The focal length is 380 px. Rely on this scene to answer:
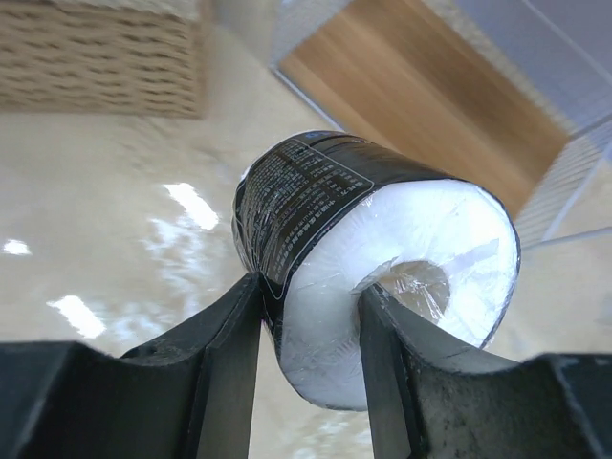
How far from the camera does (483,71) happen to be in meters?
0.427

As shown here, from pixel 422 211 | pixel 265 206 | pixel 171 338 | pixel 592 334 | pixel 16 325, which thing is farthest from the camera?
pixel 592 334

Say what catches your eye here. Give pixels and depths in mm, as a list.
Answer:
- shiny dark-wrapped roll [325,201]: 126 mm

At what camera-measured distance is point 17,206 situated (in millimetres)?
316

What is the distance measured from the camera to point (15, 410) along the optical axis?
3.1 cm

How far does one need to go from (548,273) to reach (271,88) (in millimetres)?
352

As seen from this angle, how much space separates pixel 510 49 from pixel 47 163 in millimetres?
499

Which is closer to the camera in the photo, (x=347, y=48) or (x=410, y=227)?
(x=410, y=227)

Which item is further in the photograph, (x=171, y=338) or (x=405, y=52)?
(x=405, y=52)

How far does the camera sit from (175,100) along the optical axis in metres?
0.330

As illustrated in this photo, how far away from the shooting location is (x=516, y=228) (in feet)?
1.293

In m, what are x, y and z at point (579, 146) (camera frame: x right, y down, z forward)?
(0.309, -0.103, 0.432)

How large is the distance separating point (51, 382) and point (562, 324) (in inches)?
18.27

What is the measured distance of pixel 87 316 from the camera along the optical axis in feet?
1.013

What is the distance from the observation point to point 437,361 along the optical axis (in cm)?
6.4

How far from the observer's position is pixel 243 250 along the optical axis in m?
0.174

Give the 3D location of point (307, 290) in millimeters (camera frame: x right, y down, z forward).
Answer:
(-2, 18, 121)

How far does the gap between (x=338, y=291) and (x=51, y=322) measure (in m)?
0.290
